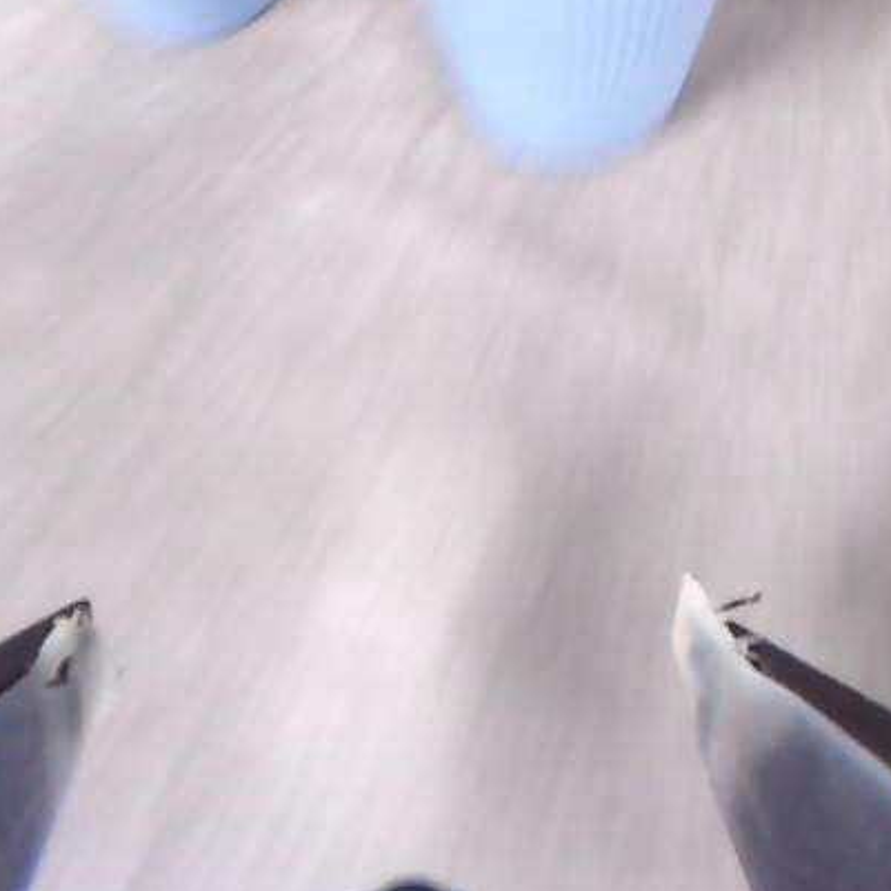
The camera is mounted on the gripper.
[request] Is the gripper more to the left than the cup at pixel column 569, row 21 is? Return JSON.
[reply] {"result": true}
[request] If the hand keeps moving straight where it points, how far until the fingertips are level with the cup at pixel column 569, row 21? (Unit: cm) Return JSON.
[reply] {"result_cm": 7.6}
